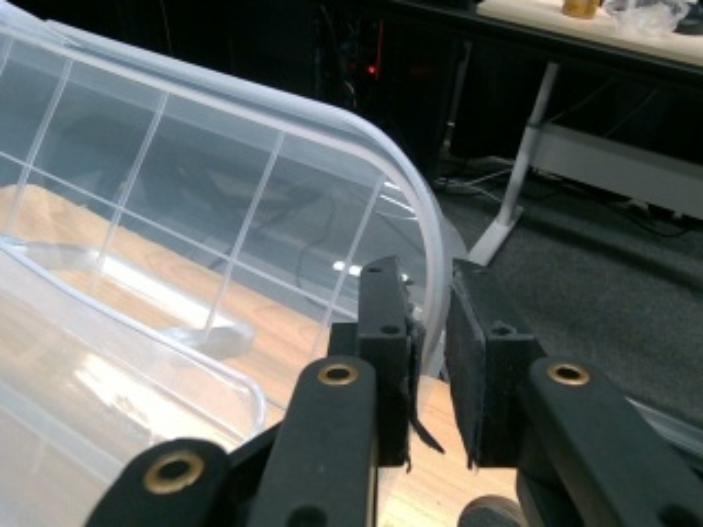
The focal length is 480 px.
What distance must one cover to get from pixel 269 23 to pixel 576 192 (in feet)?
4.136

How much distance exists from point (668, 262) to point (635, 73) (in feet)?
3.443

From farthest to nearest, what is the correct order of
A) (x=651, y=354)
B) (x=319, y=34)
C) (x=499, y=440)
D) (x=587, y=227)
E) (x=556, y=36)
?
(x=587, y=227)
(x=319, y=34)
(x=651, y=354)
(x=556, y=36)
(x=499, y=440)

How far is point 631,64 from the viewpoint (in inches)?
29.05

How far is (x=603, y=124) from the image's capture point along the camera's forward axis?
1528 millimetres

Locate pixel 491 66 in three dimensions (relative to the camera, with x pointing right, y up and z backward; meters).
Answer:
(0.509, 0.716, -1.702)

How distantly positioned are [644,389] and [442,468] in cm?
110.1

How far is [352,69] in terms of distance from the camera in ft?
5.717

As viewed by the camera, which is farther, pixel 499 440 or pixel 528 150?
pixel 528 150

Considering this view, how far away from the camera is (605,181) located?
138.7 cm

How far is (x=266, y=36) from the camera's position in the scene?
53.56 inches

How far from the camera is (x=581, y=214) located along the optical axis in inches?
68.09

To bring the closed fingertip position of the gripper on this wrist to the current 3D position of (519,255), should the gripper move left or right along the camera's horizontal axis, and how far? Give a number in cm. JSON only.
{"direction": "right", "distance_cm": 53.4}

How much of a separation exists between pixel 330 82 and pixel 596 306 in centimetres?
111.9

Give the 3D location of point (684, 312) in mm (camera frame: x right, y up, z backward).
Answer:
(999, -148, -1360)

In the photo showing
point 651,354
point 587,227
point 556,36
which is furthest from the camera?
point 587,227

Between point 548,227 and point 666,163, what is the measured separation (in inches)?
17.65

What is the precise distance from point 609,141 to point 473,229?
1.638 ft

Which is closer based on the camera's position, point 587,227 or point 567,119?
point 567,119

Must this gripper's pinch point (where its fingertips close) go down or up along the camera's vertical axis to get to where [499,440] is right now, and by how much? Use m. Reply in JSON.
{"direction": "down", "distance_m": 0.024}

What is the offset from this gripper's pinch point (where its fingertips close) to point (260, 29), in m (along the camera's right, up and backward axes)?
(-0.269, 0.662, -1.239)

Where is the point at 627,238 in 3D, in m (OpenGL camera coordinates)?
(0.983, 0.090, -1.633)

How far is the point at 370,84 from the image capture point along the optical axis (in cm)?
187.1

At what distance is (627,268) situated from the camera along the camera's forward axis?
150.1cm

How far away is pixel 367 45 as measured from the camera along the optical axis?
1.793 m

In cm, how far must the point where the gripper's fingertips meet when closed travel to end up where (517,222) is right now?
166.8

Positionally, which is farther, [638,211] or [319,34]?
[638,211]
